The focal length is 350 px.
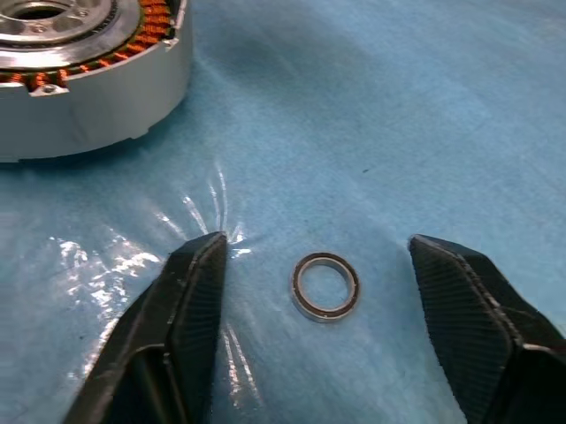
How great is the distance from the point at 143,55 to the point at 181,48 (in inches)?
0.66

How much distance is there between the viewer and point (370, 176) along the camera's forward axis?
0.418 feet

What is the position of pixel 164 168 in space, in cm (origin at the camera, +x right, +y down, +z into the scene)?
(-3.9, -1.5, 11.6)

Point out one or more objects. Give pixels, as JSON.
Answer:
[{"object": "small metal ring", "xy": [326, 286]}]

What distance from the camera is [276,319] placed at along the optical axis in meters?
0.094

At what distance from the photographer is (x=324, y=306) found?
0.324ft

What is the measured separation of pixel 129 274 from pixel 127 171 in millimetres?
36

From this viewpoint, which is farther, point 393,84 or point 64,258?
point 393,84

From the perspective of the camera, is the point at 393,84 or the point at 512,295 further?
the point at 393,84

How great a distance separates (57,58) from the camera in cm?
9.4

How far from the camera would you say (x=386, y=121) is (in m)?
0.145

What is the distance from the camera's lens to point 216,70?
146 millimetres

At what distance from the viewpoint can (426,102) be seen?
15.5cm

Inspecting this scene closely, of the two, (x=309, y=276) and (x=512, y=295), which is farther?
(x=309, y=276)

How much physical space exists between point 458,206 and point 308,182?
55mm

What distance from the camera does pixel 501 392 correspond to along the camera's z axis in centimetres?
6.3

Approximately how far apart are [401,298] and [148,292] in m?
0.071

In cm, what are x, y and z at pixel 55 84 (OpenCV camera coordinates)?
(-5.9, -3.4, 9.1)
